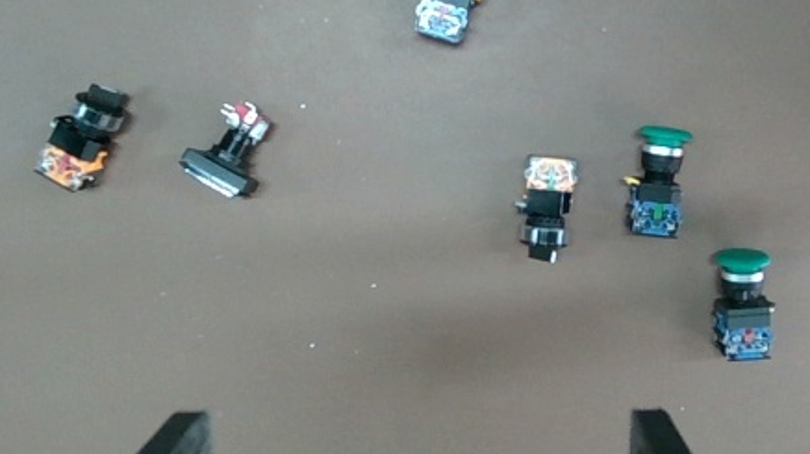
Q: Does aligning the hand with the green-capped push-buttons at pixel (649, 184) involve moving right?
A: Yes.
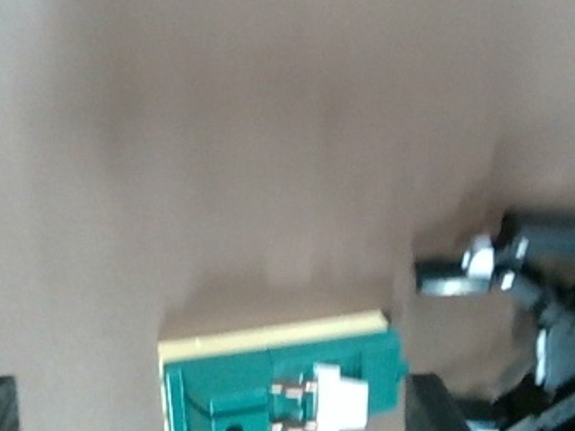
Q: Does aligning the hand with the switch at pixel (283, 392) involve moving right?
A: Yes.
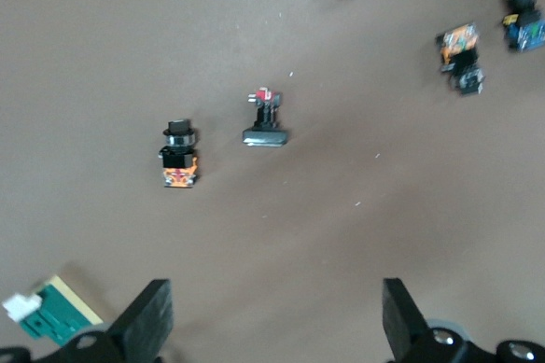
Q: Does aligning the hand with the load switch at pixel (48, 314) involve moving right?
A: No.
